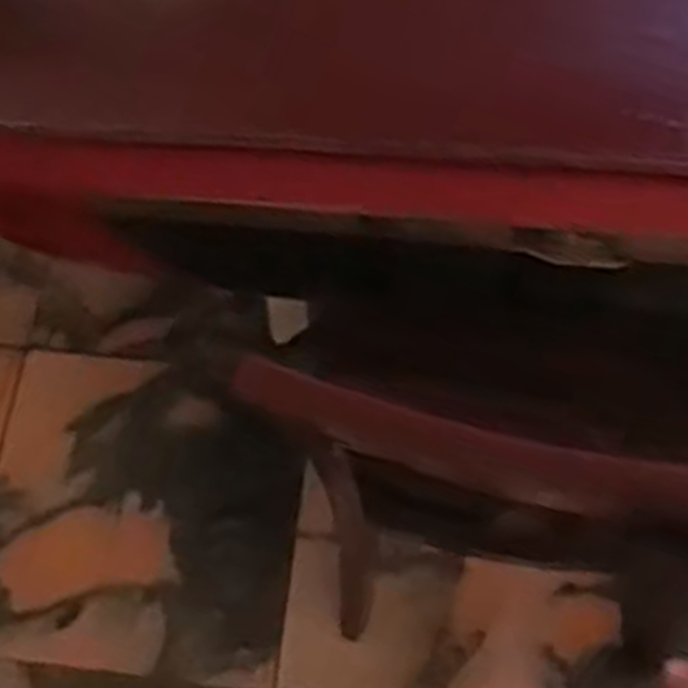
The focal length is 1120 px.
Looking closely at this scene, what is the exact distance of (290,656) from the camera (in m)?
1.443

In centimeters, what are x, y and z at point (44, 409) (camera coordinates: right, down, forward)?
(-42.7, 9.2, 159.2)

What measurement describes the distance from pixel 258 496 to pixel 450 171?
2.171 ft

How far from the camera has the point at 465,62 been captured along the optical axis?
3.108 feet

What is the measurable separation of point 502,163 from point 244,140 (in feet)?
0.745

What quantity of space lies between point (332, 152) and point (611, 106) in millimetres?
240

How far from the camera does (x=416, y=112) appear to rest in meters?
0.964

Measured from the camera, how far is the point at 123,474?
1534 mm

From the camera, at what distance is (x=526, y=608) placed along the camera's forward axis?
144.7cm

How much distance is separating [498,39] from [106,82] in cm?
33.1

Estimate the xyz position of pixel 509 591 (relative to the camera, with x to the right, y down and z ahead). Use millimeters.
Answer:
(207, 309, 1450)

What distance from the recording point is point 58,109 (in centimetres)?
87.7

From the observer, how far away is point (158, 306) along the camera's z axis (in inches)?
63.04

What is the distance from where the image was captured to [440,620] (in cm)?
144.8

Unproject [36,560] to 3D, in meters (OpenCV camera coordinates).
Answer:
(-0.410, 0.285, 1.507)

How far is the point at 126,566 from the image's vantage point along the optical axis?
4.890ft

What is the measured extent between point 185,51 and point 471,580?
823 mm

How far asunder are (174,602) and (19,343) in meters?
0.455
